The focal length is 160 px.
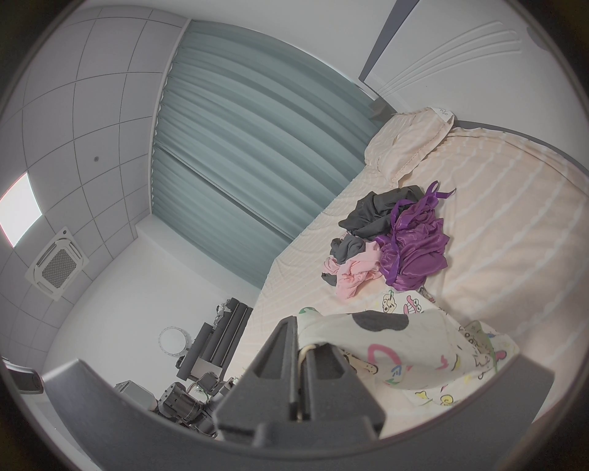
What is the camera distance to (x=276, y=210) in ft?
6.223

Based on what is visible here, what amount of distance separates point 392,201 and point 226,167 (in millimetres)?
1812

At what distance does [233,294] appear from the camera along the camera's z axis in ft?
9.150

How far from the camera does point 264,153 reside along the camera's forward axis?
1.522m

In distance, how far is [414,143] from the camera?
503 millimetres

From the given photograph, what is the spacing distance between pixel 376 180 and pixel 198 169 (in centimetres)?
204.3

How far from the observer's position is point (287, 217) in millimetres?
1921

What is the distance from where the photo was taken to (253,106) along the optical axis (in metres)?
1.249

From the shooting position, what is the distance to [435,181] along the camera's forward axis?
0.403 m

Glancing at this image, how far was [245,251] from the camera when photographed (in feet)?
8.116

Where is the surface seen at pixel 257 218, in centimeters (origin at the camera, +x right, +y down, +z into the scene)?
(-48.0, -22.9, 205.1)

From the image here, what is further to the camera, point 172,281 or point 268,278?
point 172,281

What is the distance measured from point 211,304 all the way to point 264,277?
124.1cm

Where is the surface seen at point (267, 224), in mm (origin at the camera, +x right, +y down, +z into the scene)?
(-339, -149, 2069)

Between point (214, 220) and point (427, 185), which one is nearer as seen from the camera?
point (427, 185)

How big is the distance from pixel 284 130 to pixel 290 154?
242 mm

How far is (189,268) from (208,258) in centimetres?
43.4

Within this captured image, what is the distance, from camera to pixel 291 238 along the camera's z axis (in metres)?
2.097

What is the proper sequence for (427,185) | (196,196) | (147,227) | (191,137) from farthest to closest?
(147,227)
(196,196)
(191,137)
(427,185)

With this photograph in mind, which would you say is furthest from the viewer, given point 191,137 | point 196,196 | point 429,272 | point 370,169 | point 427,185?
point 196,196

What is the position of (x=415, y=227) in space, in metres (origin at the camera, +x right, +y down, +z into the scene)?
(0.323, -0.022, 0.357)

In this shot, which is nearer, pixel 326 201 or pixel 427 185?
pixel 427 185

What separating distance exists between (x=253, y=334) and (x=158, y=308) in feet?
8.032
